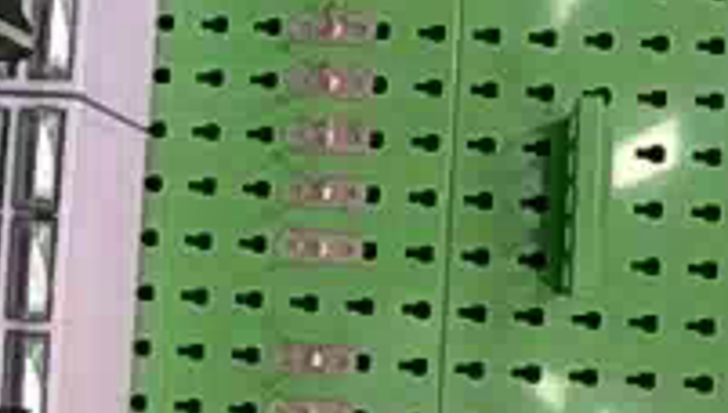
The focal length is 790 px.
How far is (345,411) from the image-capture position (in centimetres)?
68.5

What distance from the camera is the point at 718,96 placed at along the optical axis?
2.271 feet

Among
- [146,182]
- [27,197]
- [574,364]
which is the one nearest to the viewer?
[27,197]

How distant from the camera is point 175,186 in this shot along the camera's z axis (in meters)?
0.711

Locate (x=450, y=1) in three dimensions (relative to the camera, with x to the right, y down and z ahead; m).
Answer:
(0.078, -0.184, 0.710)

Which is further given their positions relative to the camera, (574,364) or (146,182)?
(146,182)

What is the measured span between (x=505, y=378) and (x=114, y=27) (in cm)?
43.9

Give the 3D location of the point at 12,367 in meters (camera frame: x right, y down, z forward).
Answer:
(-0.250, 0.115, 0.552)

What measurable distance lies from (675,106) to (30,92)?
1.735 feet

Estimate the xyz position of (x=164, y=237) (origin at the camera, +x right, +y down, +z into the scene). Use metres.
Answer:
(-0.180, 0.028, 0.708)

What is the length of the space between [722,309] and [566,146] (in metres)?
0.195

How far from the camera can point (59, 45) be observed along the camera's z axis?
0.567m

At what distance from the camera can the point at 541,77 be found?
699 millimetres

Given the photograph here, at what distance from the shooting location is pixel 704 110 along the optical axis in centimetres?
68.8

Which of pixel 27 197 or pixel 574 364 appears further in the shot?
pixel 574 364

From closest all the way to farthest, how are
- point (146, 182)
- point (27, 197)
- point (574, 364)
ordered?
point (27, 197) < point (574, 364) < point (146, 182)

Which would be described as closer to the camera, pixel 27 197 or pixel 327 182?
pixel 27 197

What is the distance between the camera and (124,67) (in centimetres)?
65.7

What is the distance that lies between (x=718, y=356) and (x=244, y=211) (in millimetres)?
434

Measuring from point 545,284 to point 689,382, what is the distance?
15.2cm

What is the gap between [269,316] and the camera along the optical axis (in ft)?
2.283

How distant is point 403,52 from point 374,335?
0.254 metres

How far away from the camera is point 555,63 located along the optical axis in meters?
0.700
